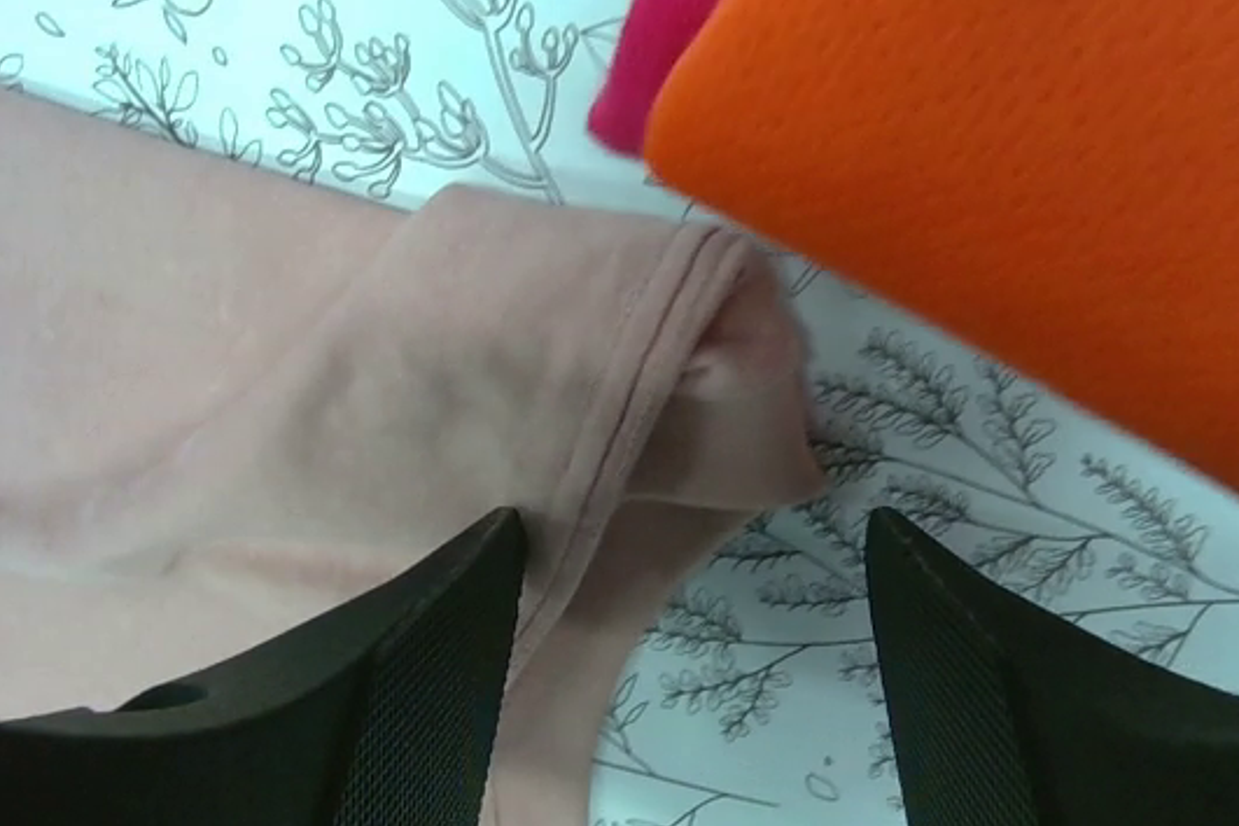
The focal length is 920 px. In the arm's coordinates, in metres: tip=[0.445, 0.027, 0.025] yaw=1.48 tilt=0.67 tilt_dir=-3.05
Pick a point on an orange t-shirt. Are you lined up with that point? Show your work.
Orange t-shirt: pixel (1102, 99)
Spot straight below the gripper: (700, 511)
Gap right in the image ≈ 0.036 m
Gap up in the image ≈ 0.056 m
Image right, in the arm's axes = (cos(yaw), sin(yaw)) = (cos(1.48), sin(1.48)) = (0.091, 0.996)
Image up, in the arm's axes = (-sin(yaw), cos(yaw)) = (-0.996, 0.091)
Move = gap right × image right + gap up × image up = 0.036 × (0.091, 0.996) + 0.056 × (-0.996, 0.091) = (-0.052, 0.041) m
New position = tip + move = (0.445, 0.027) + (-0.052, 0.041) = (0.393, 0.068) m
Length of the move = √((-0.052)² + 0.041²) = 0.066 m
Lined up (within 0.02 m)? 0.066 ≥ 0.02, so no
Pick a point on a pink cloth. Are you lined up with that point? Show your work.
Pink cloth: pixel (246, 388)
Spot straight below the gripper: (700, 511)
Gap right in the image ≈ -0.081 m
Gap up in the image ≈ 0.020 m
Image right, in the arm's axes = (cos(yaw), sin(yaw)) = (cos(1.48), sin(1.48)) = (0.091, 0.996)
Image up, in the arm's axes = (-sin(yaw), cos(yaw)) = (-0.996, 0.091)
Move = gap right × image right + gap up × image up = -0.081 × (0.091, 0.996) + 0.020 × (-0.996, 0.091) = (-0.027, -0.079) m
New position = tip + move = (0.445, 0.027) + (-0.027, -0.079) = (0.418, -0.052) m
Length of the move = √((-0.027)² + (-0.079)²) = 0.083 m
Lined up (within 0.02 m)? 0.083 ≥ 0.02, so no
